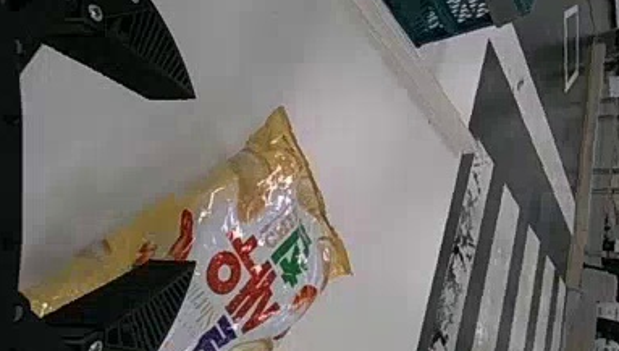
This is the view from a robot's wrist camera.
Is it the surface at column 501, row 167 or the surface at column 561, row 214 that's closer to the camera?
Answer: The surface at column 501, row 167.
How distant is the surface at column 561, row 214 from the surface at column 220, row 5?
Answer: ~5.83 metres.
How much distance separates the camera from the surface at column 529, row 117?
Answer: ~3.65 metres.
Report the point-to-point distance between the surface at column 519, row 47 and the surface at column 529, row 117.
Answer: ~0.74 metres.
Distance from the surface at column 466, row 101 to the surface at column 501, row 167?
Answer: ~2.74 metres.
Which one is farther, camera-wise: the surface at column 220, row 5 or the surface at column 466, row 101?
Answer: The surface at column 466, row 101.
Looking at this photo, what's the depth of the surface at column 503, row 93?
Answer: ~3.08 metres.
